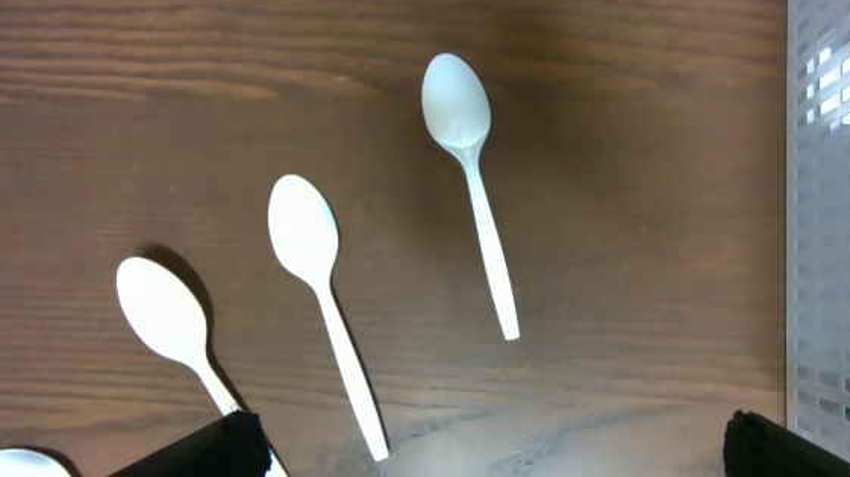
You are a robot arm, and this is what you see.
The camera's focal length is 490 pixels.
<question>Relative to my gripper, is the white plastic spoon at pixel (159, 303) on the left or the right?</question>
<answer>Left</answer>
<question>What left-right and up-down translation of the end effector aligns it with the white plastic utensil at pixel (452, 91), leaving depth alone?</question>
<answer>Left by 21 millimeters, then up by 38 millimeters</answer>
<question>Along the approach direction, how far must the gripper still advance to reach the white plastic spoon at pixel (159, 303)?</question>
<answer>162 millimeters</answer>
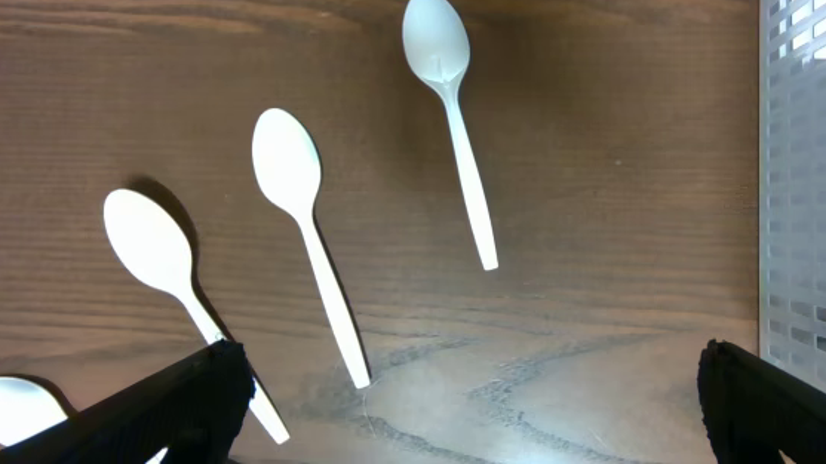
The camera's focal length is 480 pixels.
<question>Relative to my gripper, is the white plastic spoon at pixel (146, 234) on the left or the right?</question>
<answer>Left</answer>
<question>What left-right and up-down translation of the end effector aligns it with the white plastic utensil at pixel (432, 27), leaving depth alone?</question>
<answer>Left by 21 millimeters, then up by 38 millimeters</answer>
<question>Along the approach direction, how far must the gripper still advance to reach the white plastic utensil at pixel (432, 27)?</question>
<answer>226 millimeters</answer>
